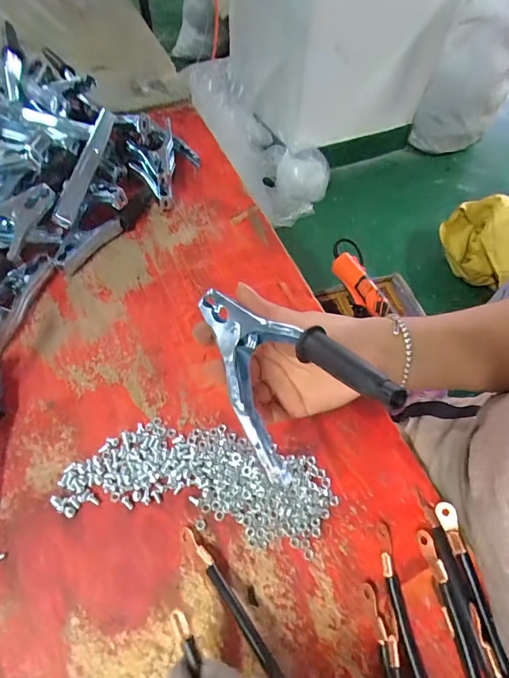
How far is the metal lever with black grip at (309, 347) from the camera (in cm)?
24.4
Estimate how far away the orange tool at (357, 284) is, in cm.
76.6
